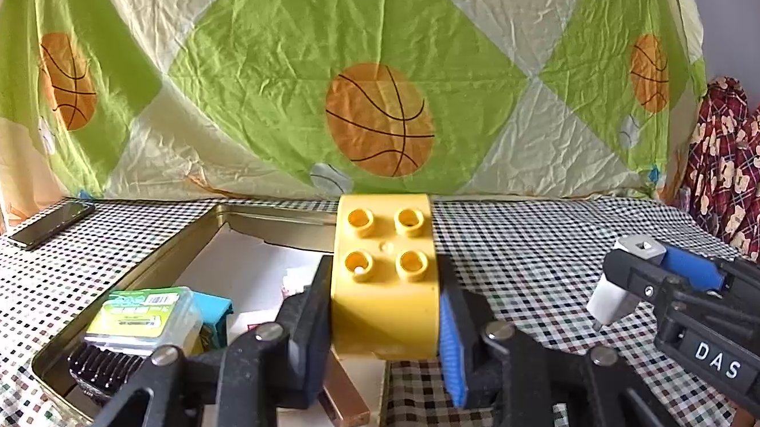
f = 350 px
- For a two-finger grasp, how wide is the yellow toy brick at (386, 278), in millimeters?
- 31 millimeters
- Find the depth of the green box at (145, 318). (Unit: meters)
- 0.154 meters
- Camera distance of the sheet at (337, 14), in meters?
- 0.430 meters
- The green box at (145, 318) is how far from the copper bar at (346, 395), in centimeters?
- 12.2 centimeters
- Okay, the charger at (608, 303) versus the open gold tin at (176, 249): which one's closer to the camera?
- the charger
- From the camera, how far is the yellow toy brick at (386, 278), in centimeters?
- 9.9 centimeters
